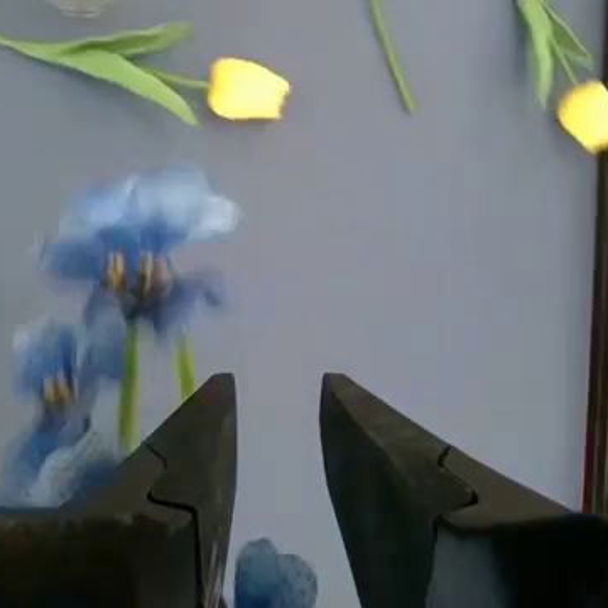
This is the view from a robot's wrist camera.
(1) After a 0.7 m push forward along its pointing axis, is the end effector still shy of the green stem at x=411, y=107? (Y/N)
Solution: N
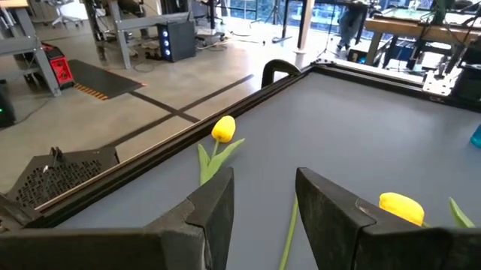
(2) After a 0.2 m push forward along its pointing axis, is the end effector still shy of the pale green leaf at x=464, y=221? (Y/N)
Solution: N
